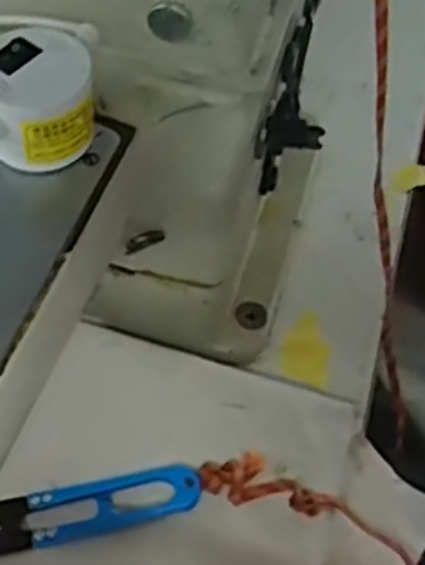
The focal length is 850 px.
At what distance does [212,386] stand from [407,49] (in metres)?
0.28

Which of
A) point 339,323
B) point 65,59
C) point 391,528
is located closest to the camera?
point 65,59

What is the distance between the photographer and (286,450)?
0.37 meters

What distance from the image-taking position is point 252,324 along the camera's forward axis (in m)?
0.42

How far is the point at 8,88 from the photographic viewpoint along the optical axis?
0.25 meters

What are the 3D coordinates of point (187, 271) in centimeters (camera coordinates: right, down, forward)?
(-1.1, -0.5, 36.1)

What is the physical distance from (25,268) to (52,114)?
1.87 inches

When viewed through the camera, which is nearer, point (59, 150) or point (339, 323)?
point (59, 150)

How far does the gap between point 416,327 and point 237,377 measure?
329 millimetres

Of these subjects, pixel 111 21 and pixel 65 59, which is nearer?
pixel 65 59

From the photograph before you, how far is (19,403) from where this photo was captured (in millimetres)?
250

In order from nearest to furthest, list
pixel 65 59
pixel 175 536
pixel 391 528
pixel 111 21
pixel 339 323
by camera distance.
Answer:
1. pixel 65 59
2. pixel 111 21
3. pixel 175 536
4. pixel 391 528
5. pixel 339 323

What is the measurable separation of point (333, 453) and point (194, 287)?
9.4 centimetres

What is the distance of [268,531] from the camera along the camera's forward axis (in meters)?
0.35

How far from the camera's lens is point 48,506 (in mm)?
348

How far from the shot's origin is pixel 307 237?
0.45m

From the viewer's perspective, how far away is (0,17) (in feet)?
0.96

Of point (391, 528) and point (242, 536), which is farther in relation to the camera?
point (391, 528)

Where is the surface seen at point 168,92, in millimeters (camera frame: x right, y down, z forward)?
(-16, -68, 297)

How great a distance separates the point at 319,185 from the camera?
471 mm

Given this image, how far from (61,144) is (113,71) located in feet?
0.15

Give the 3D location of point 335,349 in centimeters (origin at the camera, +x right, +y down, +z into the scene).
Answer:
(6.0, 3.3, 42.6)

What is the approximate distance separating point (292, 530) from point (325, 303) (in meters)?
0.13
